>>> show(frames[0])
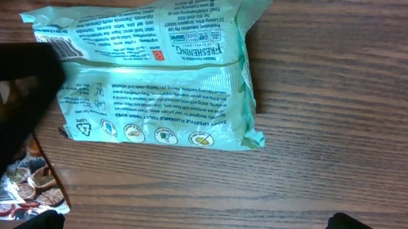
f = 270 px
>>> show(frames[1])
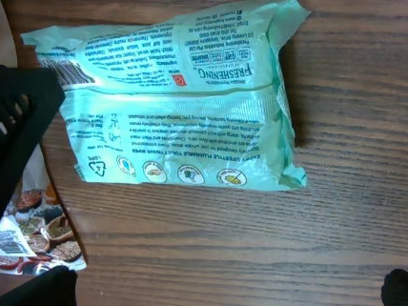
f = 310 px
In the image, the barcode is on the left.
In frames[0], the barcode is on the left.
